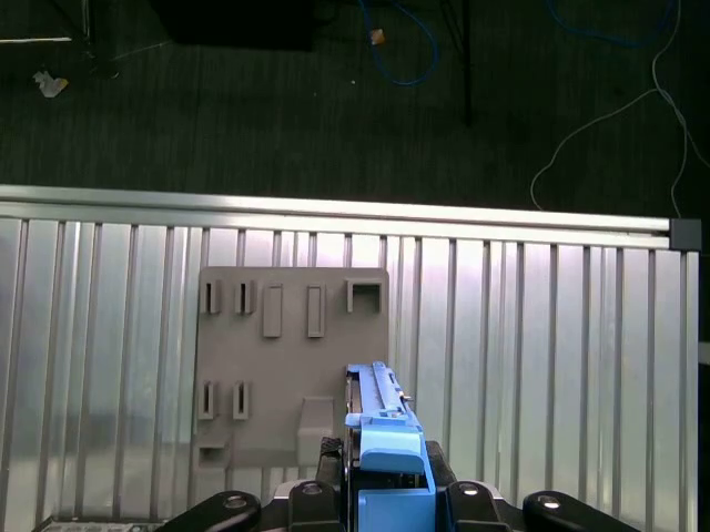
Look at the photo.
What's the depth to pixel (337, 153)? (Unit: centimeters) Reply in plain English. -> Somewhere near 133.4 cm.
How far apart, point to point, are pixel (225, 359) and pixel (337, 153)? (Unit: centimeters) Reply in plain English. -> Approximately 97.9 cm.
Give the depth of pixel (498, 408) relative to the camera. (Unit: centimeters) Reply in plain English. -> The depth is 49.8 cm.
Depth reading at pixel (125, 133)? (Unit: centimeters) Reply in plain English. -> Roughly 130.8 cm from the viewpoint.
What is the distance between the camera and pixel (203, 364)? (Unit: centimeters) Reply in plain English. -> Pixel (203, 364) sits about 47.2 cm away.
Could you tell me how far apart pixel (125, 133) and pixel (498, 408) really are? (Unit: centimeters) Reply in plain English. -> Approximately 130.7 cm.
